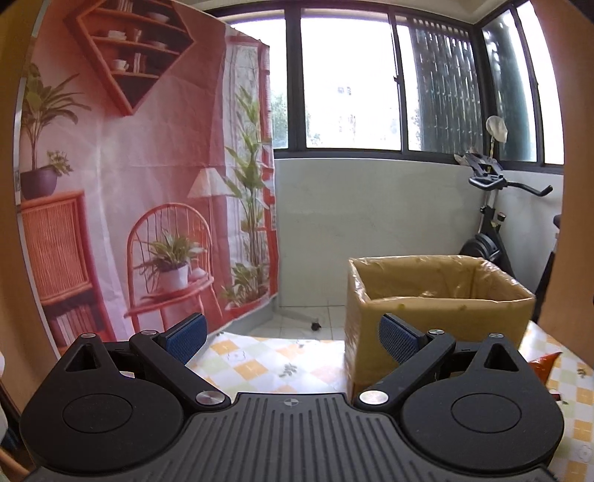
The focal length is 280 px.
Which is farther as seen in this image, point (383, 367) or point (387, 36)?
point (387, 36)

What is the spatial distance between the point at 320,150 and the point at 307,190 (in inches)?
11.42

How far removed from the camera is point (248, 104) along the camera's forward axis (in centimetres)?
120.1

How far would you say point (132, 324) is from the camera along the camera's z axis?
2.663 feet

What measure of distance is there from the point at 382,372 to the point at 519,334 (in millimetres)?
231

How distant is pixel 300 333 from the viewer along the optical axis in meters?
1.479

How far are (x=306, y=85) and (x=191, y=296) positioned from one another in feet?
4.875

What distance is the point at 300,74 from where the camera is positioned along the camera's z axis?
1.577 metres

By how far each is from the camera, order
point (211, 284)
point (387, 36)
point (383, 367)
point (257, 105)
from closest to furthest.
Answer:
1. point (383, 367)
2. point (211, 284)
3. point (257, 105)
4. point (387, 36)

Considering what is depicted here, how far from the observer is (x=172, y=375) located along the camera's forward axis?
0.066 m

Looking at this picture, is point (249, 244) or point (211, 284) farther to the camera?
point (249, 244)

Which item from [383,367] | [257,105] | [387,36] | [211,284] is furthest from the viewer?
[387,36]

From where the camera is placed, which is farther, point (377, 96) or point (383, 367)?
point (377, 96)

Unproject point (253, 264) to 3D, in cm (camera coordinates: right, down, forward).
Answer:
(-19.2, 7.8, 136.4)

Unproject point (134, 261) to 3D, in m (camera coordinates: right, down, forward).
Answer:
(-0.523, 0.043, 0.807)

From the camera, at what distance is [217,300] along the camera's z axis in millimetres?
1177

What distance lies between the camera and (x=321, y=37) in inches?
58.93

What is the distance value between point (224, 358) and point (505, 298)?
56.0cm

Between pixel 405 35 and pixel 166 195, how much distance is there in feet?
6.366

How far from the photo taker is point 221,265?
1178 mm

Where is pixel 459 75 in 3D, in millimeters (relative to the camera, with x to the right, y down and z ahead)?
(1231, -1284, 1456)

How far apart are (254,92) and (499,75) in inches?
67.85

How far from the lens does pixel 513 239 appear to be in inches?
50.12
